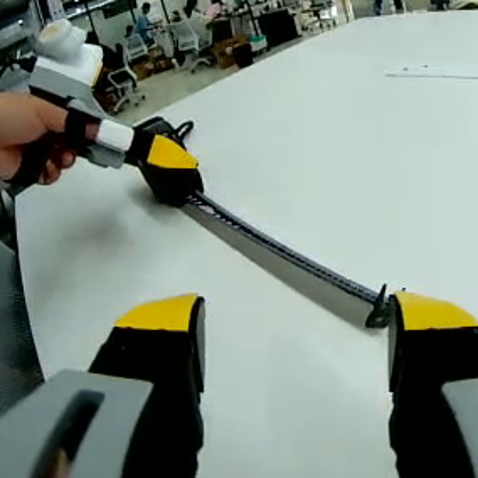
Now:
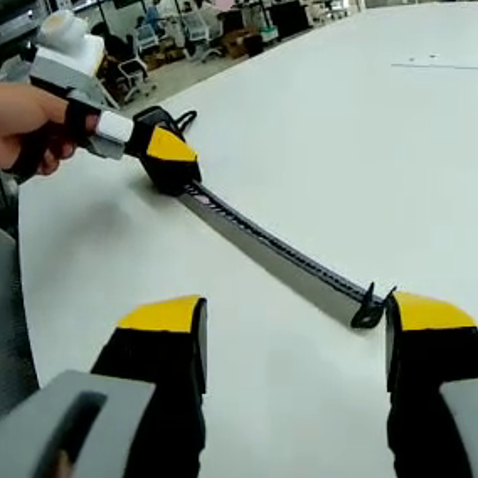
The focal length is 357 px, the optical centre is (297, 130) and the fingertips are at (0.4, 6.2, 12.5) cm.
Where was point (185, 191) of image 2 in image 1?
[188, 201]
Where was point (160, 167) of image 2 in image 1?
[161, 175]
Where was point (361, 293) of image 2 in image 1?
[372, 295]
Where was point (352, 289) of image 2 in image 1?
[363, 291]
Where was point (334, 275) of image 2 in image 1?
[344, 279]
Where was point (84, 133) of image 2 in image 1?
[85, 142]
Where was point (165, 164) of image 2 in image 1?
[167, 172]
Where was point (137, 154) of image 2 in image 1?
[137, 162]
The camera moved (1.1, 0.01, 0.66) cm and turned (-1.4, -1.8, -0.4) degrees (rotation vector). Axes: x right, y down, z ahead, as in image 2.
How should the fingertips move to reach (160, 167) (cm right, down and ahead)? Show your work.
Match in image 1: (161, 175)
Lens distortion: small
With the camera's turn undone = (161, 175) rotated by (1.4, 1.8, 0.4) degrees = (174, 165)
Disparity in x = 174 - 160 = 14 px
Pixels from centre = 174 - 297 = -123 px
Depth = (focal length * move right - pixels from centre * move ahead) / disparity = (357 * 1.1 - (-123) * 0.66) / 14 = (392.7 - (-81.18)) / 14 = 473.88 / 14 = 33.8 cm
Right of the camera: about -13.8 cm
Down from the camera: about 3.7 cm
From the fingertips = (right, down, depth) - fingertips = (-13.8, 3.7, 33.8) - (0.4, 6.2, 12.5) = (-14.2, -2.5, 21.3) cm
Between the fingers? no
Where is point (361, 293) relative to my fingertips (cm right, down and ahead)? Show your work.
Match in image 1: (372, 295)
Lens distortion: too large to triangulate
Depth: about 17.3 cm
Right of the camera: about 3.3 cm
Down from the camera: about 8.6 cm
From the fingertips = (right, down, depth) - fingertips = (3.3, 8.6, 17.3) - (0.4, 6.2, 12.5) = (2.9, 2.4, 4.8) cm
Between the fingers? no
